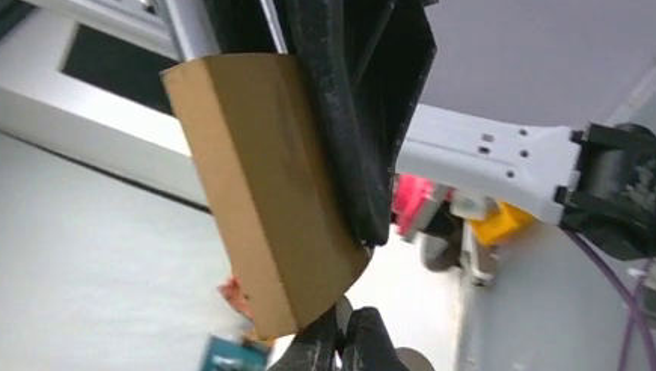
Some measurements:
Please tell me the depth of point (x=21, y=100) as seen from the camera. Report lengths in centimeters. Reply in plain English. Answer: Point (x=21, y=100) appears at a camera distance of 348.7cm.
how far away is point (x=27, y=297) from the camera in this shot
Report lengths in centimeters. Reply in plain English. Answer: Relative to the camera, point (x=27, y=297) sits at a depth of 303.9cm.
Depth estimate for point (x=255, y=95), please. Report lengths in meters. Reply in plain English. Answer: The estimated depth of point (x=255, y=95) from the camera is 0.122m.
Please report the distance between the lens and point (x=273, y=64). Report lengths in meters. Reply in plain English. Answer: From where the picture was taken, point (x=273, y=64) is about 0.131m away.
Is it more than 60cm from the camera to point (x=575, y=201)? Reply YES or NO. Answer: NO.
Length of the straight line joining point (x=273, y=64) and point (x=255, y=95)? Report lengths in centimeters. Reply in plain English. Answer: From point (x=273, y=64) to point (x=255, y=95) it is 1.2cm.
